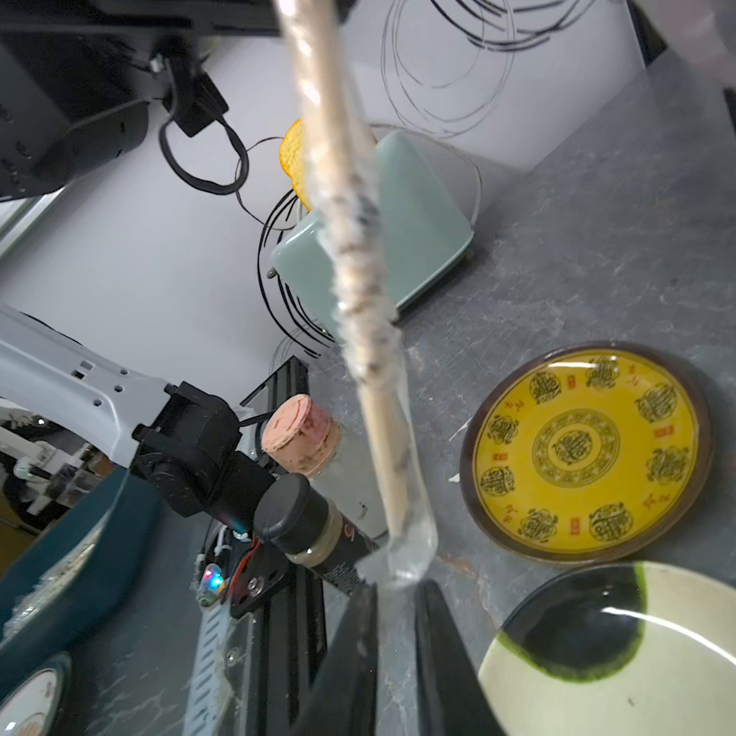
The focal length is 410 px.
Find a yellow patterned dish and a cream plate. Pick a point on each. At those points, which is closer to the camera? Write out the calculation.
Yellow patterned dish: at (588, 443), depth ≈ 25.9 cm
Cream plate: at (633, 650), depth ≈ 18.2 cm
Compare the depths: 18.2 < 25.9
Closer: cream plate
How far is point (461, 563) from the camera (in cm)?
26.6
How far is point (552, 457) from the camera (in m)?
0.268
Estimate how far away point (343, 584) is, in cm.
26.3
